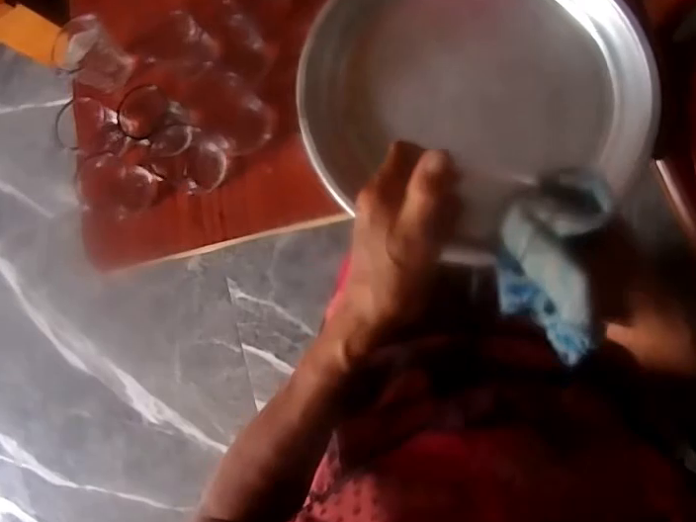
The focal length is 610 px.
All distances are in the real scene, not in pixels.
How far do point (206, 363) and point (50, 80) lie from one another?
2.314 feet

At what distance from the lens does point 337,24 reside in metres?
0.553

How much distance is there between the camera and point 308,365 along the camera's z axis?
0.375 metres

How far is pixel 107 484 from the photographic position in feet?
3.467

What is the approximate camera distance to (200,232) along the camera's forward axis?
566 millimetres

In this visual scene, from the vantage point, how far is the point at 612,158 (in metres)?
0.475

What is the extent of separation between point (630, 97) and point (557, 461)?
1.125 feet

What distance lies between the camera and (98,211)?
57.9 centimetres

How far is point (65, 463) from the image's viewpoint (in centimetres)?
107.7

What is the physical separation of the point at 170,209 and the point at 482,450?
385 mm

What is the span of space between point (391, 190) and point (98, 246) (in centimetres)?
35.9

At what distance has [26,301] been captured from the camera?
114.6 cm

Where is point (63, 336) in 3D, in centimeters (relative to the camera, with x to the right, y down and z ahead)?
(-57.1, 13.3, 112.0)

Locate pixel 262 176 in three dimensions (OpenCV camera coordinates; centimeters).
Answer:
(-8.1, -8.1, 57.0)

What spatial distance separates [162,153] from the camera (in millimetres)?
571

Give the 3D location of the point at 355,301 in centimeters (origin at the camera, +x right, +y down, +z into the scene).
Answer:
(0.4, 2.4, 36.0)
